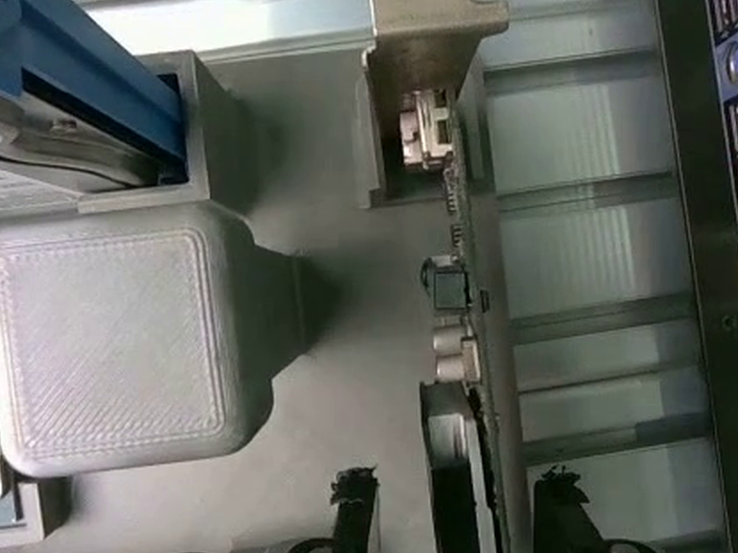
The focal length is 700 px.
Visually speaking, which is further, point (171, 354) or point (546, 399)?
point (546, 399)

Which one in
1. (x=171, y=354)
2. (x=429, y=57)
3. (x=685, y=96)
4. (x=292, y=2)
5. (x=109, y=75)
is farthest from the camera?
(x=292, y=2)

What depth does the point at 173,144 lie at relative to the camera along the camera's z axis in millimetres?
174

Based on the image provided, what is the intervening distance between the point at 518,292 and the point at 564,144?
0.162 ft

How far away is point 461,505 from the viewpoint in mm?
142

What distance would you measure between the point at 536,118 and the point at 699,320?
81 mm

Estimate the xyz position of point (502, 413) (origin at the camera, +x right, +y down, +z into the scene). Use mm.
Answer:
(43, 43, 219)

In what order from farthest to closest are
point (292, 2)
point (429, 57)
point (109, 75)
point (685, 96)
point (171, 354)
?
1. point (292, 2)
2. point (685, 96)
3. point (109, 75)
4. point (429, 57)
5. point (171, 354)

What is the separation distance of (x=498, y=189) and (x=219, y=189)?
88mm

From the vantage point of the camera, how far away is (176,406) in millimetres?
77

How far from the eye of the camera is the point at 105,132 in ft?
0.467

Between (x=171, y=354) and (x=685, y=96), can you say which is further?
(x=685, y=96)

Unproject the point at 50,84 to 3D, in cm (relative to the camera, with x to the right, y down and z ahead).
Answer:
(-5.0, -3.0, 11.3)

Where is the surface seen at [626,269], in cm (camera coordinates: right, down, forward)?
(8.3, -0.2, 22.0)

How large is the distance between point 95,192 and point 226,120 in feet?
0.139

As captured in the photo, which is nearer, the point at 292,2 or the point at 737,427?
the point at 737,427

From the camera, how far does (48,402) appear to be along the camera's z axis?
0.078 metres

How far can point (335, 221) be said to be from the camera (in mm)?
219

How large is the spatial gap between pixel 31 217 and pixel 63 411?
16.1 centimetres

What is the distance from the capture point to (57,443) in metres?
0.078

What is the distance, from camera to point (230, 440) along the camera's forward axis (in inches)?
3.08

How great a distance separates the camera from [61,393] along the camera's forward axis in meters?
0.078

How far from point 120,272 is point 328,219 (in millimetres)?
144
